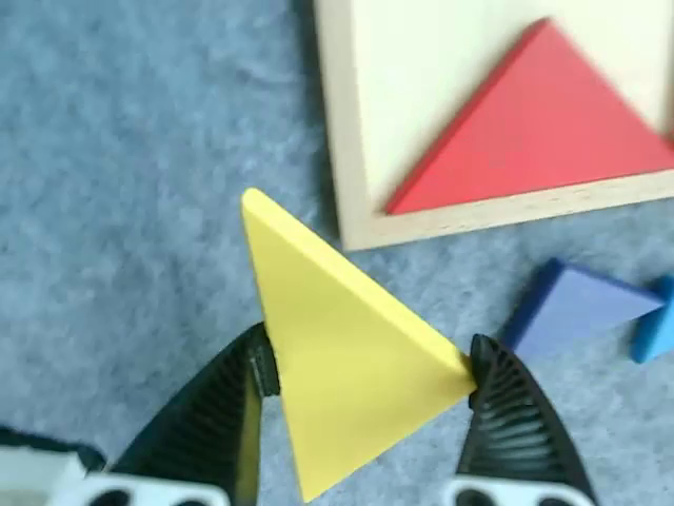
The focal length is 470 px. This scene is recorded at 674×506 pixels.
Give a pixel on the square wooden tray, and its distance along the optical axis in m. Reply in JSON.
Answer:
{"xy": [335, 158], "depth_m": 0.140}

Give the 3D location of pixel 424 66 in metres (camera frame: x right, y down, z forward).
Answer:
(0.022, -0.054, 0.138)

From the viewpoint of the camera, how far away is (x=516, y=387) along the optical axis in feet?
0.328

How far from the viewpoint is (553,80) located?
137 mm

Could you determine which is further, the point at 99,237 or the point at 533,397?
the point at 99,237

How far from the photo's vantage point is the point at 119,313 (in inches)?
6.15

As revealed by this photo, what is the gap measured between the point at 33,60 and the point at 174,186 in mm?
49

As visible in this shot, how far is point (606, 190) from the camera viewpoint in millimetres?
153

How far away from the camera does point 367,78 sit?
0.447 feet

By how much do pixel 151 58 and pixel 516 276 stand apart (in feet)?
0.442

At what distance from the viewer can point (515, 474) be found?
0.079 meters

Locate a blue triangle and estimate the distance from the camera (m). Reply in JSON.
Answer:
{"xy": [658, 322], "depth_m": 0.173}

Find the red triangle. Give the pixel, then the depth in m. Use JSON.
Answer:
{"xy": [537, 117], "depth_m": 0.140}

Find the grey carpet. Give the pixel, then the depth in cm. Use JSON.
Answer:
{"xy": [127, 158], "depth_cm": 14.1}

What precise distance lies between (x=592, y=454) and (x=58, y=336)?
0.683ft

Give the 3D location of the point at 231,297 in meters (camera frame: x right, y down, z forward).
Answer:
(-0.040, 0.015, 0.158)

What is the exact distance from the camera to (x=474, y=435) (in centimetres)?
8.8

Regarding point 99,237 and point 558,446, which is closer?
point 558,446

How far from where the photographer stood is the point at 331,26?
0.424ft

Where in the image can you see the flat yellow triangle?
[332, 328]

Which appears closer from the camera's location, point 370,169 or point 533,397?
point 533,397

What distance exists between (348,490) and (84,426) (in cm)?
10.0
